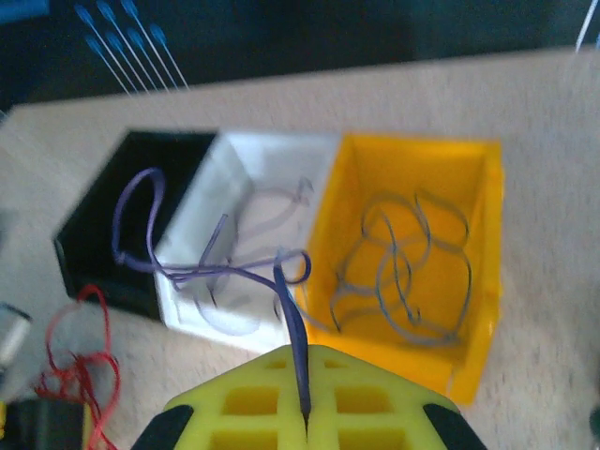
Input: Locate the yellow bin with one point. Not visible? Then just say "skip".
Output: <473, 187>
Input: If you stretched a string from the surface at <166, 251> straight to the surface at <322, 27>, how long would it be?
Output: Approx. 32.6 cm
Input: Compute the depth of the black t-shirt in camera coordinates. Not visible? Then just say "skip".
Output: skip
Input: Quick one: depth of the white plastic bin? Not visible? Then just say "skip".
Output: Approx. 36.7 cm
